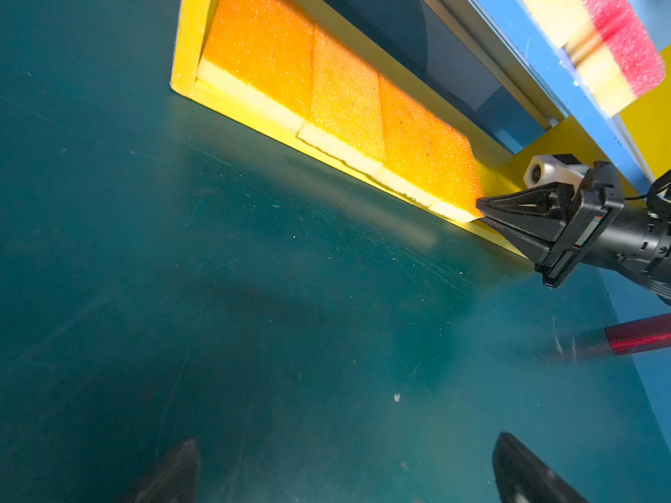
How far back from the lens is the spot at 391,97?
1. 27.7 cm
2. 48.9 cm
1
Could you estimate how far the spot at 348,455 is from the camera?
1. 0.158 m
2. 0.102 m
1
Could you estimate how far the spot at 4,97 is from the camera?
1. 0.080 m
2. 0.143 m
2
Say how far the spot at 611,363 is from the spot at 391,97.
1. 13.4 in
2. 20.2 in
2
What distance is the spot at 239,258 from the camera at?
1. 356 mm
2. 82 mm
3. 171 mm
3
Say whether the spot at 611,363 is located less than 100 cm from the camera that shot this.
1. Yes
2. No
1
